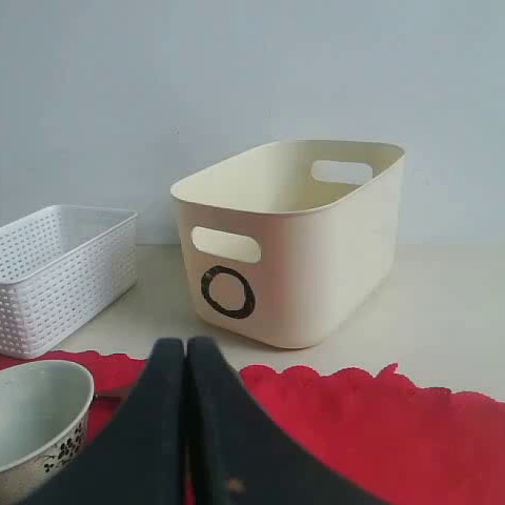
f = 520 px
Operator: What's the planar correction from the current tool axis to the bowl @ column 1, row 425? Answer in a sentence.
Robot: The in-plane displacement from the gripper axis to the bowl @ column 1, row 425 amounts to 5.4 inches left and 8.4 inches down.
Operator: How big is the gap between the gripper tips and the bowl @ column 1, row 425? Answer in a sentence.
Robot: From the fingertips, the distance to the bowl comes to 13.5 inches.
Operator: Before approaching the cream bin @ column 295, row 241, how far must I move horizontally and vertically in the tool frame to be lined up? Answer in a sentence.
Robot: Aligning the claw with the cream bin @ column 295, row 241 in the gripper frame takes 3.8 inches right and 3.2 inches down.
